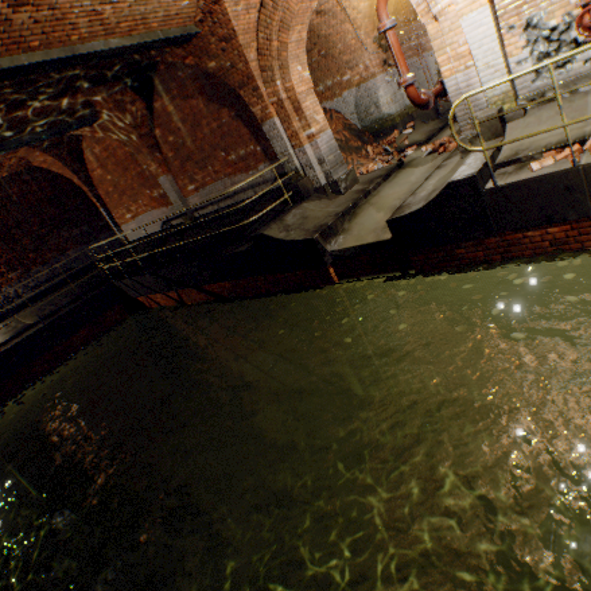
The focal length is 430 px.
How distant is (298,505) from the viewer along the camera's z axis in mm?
9772

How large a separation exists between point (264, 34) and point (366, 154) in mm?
5724

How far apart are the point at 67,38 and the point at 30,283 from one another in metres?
10.7

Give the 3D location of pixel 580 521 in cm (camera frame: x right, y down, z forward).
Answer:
(433, 340, 643)

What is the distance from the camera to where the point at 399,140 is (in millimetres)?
13270

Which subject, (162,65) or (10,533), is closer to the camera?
(162,65)

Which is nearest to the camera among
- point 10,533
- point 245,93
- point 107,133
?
point 245,93

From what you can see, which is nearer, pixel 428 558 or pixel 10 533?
pixel 428 558

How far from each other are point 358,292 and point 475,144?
11.8ft

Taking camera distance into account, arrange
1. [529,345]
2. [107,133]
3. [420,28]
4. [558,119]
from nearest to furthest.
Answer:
[558,119], [529,345], [107,133], [420,28]

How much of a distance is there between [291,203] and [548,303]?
599 cm

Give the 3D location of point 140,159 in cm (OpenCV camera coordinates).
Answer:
(-490, -440, 1395)

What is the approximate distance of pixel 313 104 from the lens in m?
9.76

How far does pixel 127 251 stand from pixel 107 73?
8.13 metres

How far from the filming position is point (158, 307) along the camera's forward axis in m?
14.0

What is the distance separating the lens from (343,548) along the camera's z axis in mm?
8388

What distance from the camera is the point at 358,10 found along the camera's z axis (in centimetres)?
1175

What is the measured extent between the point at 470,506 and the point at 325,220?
5.98 m

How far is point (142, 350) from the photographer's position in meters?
15.2

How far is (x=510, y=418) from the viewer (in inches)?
308

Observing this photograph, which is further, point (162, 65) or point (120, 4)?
point (162, 65)

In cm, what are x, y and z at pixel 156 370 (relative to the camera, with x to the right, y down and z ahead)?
(-473, 254, 1555)

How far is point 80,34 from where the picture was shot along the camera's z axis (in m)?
6.64
